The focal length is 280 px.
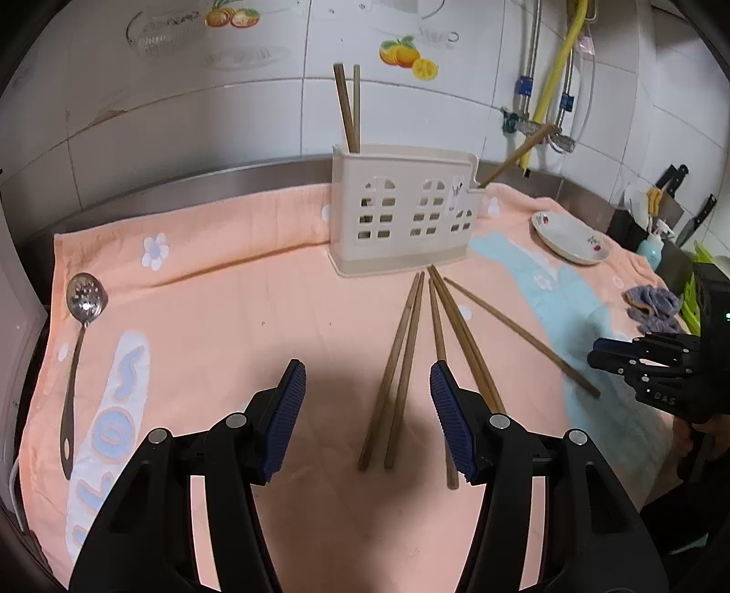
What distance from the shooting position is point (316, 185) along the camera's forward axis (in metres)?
0.335

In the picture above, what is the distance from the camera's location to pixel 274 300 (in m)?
0.284

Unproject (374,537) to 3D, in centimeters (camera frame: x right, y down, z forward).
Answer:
(0.4, 15.1, 12.7)

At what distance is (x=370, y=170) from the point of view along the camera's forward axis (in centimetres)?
24.9

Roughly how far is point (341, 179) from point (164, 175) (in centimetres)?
23.4

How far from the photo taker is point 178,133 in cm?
23.9

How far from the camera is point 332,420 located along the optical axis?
0.191 m

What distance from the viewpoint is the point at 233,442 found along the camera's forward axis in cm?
6.4

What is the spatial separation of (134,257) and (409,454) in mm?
370

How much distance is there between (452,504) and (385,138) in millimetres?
429

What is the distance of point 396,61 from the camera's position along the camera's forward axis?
0.938ft

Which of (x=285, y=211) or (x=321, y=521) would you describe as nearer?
(x=321, y=521)

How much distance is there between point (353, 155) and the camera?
0.770 feet

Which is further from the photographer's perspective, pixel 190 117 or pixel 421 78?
pixel 421 78

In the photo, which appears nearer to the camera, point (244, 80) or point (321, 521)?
point (321, 521)

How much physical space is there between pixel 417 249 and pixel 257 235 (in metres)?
0.195

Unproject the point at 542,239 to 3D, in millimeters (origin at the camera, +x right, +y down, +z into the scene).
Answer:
(330, -105, 449)

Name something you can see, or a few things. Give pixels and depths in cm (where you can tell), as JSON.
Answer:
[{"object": "cream utensil holder", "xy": [404, 212], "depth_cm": 29.2}, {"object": "slotted metal spoon", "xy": [80, 338]}, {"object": "white plate", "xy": [570, 237], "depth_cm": 48.2}]
